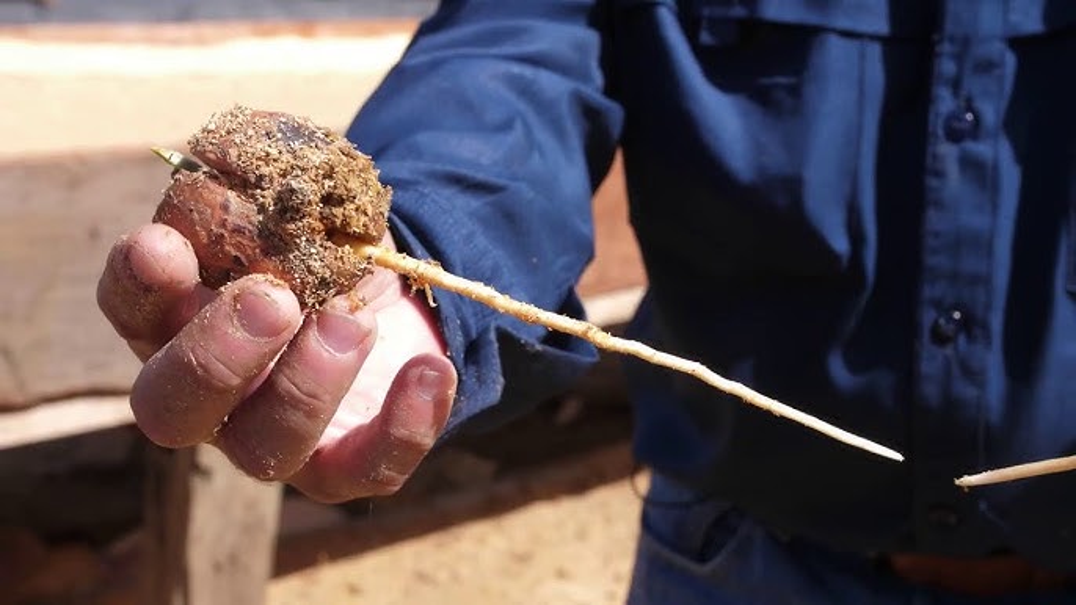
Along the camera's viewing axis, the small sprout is 51 centimetres out.
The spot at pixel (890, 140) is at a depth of 60 centimetres.
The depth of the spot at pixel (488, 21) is 61 centimetres.
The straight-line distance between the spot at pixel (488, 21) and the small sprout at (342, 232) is 12 centimetres.
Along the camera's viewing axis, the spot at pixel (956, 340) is 58 centimetres out.
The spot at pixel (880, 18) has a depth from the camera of 59 centimetres.
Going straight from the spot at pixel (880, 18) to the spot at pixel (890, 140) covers 3 centimetres.
